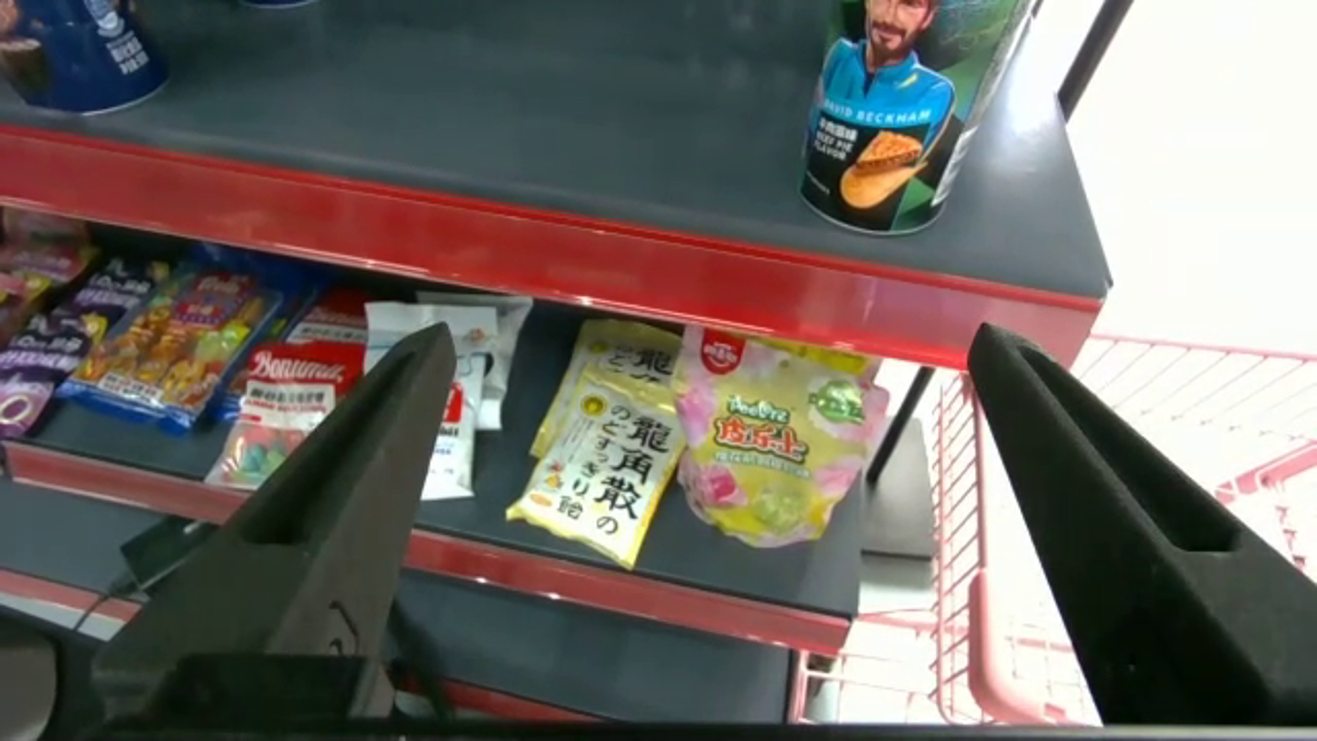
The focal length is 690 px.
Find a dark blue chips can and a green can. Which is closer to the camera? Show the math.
Dark blue chips can: at (79, 58), depth ≈ 33.0 cm
Green can: at (920, 52), depth ≈ 23.2 cm
Comparison: 23.2 < 33.0
Closer: green can
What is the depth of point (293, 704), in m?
0.06
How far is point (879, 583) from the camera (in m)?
1.15
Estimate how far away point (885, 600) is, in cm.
113.1
